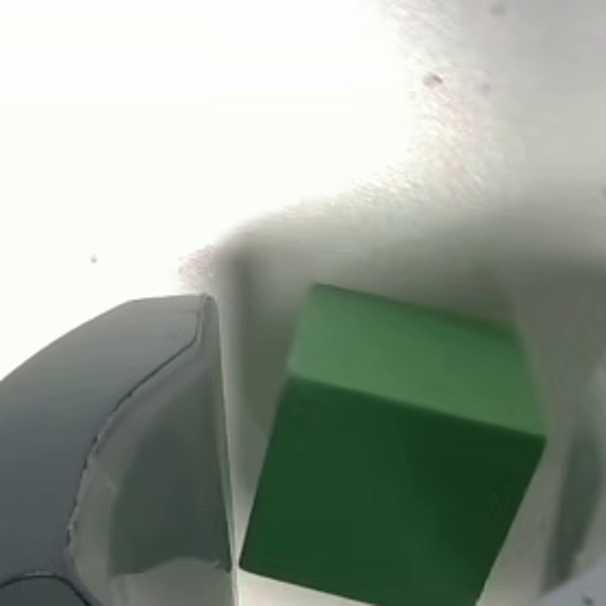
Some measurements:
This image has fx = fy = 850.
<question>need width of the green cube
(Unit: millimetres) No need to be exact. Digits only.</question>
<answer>38</answer>
